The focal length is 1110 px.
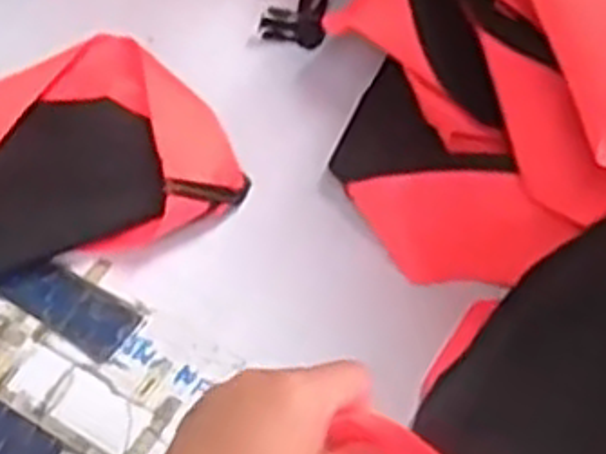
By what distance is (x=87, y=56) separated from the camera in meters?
0.754

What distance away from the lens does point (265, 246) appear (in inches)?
28.43

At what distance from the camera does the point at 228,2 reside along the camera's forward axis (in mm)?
881

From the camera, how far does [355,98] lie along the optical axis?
81.7cm

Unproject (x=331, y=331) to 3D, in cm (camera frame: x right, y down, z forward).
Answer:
(1.8, 6.5, 68.4)

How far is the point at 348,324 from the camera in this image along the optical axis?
0.688 metres

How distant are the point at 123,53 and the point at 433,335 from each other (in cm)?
28.7

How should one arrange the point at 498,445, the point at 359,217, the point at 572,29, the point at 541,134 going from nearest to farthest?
the point at 572,29 < the point at 498,445 < the point at 541,134 < the point at 359,217

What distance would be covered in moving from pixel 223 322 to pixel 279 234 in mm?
79

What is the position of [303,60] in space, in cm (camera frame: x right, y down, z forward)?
(0.0, -12.6, 84.5)

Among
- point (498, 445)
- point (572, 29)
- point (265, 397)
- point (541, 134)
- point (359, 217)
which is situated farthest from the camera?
point (359, 217)

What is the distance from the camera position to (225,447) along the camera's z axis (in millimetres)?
451

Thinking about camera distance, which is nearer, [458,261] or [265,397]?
[265,397]

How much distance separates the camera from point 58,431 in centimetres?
61.8

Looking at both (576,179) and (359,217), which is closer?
(576,179)

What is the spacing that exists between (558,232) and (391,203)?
0.354ft

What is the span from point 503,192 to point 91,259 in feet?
0.852

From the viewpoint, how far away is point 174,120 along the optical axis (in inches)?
28.03

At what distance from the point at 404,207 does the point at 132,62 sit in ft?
0.692

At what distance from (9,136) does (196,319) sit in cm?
17.0

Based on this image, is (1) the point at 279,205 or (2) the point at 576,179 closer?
(2) the point at 576,179

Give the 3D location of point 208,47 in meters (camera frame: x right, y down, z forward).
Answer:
(-0.072, -0.136, 0.843)

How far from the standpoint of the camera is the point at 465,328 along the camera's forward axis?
2.205 feet
